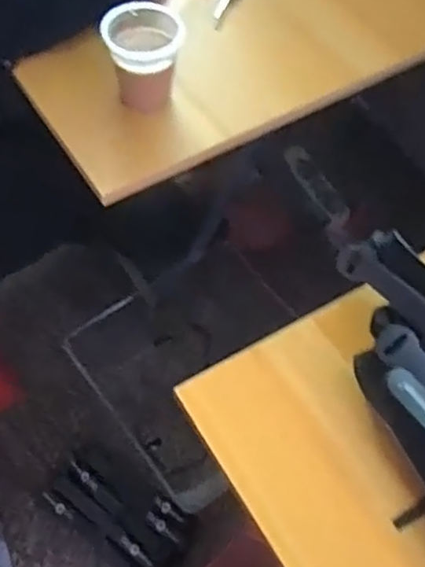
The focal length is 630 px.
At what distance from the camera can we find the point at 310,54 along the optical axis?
79.0cm

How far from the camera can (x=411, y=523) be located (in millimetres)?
413

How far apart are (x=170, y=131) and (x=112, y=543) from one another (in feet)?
1.910

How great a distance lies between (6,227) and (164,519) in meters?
0.444

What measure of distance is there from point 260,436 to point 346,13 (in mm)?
620

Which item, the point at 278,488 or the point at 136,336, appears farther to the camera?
the point at 136,336

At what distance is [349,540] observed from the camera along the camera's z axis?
411 mm

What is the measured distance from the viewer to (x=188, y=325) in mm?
1035

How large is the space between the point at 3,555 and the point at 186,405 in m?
0.544

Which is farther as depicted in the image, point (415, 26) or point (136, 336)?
point (136, 336)

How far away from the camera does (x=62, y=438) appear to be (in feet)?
3.110

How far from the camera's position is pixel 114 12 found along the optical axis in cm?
53.4

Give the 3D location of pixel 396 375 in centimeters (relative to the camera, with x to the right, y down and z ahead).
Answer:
(12.3, 6.2, 42.3)

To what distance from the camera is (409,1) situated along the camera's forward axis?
0.838m

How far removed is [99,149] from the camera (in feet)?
1.776

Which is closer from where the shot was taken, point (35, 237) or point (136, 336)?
point (35, 237)

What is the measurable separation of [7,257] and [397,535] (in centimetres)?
51.6

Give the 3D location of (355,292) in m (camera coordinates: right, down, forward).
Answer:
(0.113, 0.008, 0.500)

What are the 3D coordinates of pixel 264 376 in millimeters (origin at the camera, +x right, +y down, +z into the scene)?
(38, 70, 468)

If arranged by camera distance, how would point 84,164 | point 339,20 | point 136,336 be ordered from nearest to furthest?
1. point 84,164
2. point 339,20
3. point 136,336

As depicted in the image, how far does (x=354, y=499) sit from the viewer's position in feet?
1.393

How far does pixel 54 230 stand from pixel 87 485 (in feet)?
1.223

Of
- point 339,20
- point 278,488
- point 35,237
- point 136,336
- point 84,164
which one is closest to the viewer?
point 278,488
